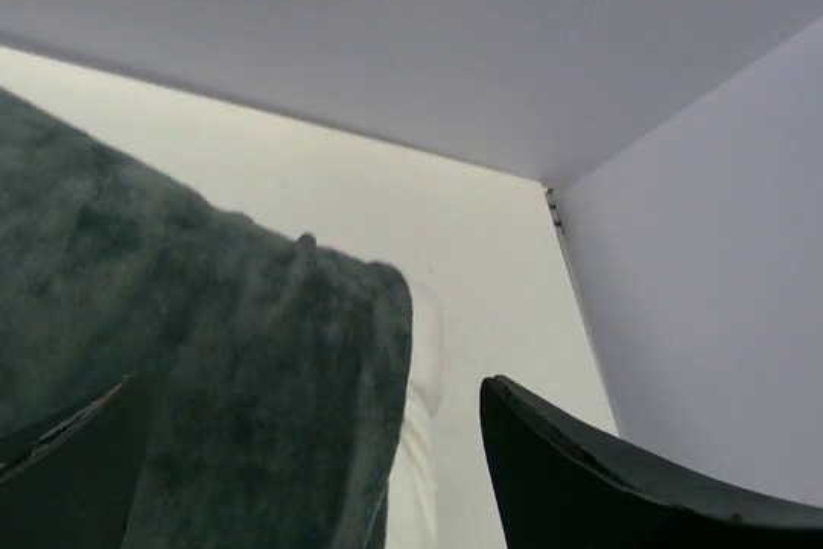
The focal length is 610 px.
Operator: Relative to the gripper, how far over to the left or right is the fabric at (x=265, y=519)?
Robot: Roughly 0.028 m left.
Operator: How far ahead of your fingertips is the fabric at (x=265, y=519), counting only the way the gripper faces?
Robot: It's 0.027 m.
